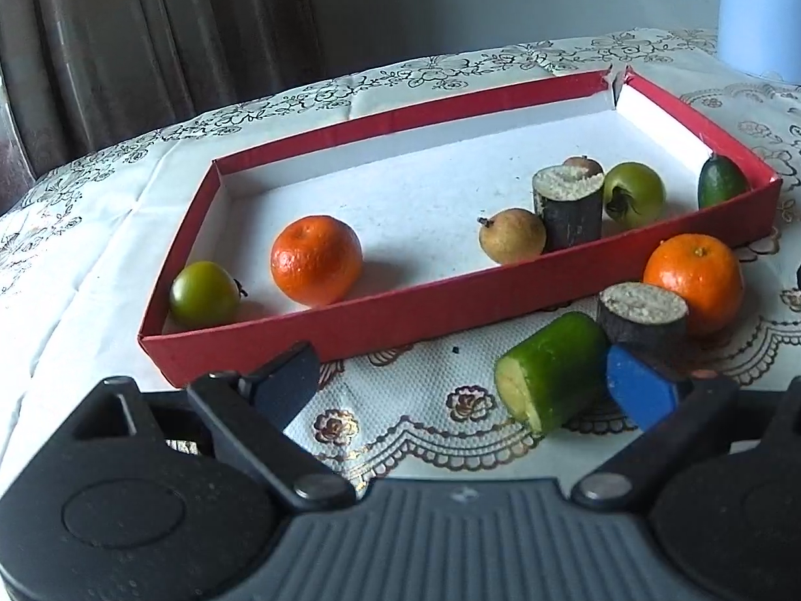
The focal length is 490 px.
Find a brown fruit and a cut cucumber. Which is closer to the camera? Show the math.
Brown fruit: at (512, 235), depth ≈ 21.9 cm
Cut cucumber: at (552, 374), depth ≈ 14.6 cm
Comparison: 14.6 < 21.9
Closer: cut cucumber
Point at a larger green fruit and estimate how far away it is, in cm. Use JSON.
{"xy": [635, 197], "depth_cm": 22.9}
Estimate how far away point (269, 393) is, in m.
0.11
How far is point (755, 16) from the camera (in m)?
0.41
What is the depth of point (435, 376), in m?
0.19
